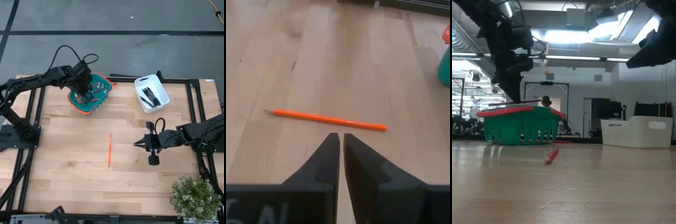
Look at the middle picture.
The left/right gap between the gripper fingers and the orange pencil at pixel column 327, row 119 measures 0.6 centimeters to the left.
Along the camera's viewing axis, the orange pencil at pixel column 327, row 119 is 28.5 centimeters out.
